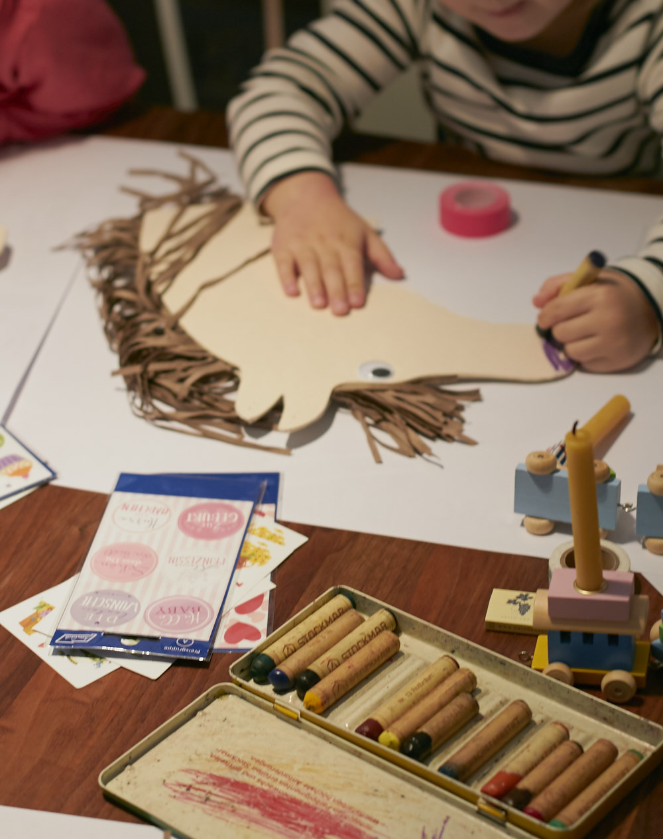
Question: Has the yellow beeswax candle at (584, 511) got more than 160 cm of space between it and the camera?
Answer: Nope

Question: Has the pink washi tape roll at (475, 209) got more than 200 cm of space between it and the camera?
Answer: Nope

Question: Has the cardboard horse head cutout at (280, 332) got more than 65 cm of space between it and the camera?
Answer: Yep

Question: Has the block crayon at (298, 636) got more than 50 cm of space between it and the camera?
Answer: Yep

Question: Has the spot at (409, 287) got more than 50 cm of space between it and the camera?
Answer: Yep

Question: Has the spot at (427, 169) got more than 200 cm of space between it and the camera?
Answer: Nope

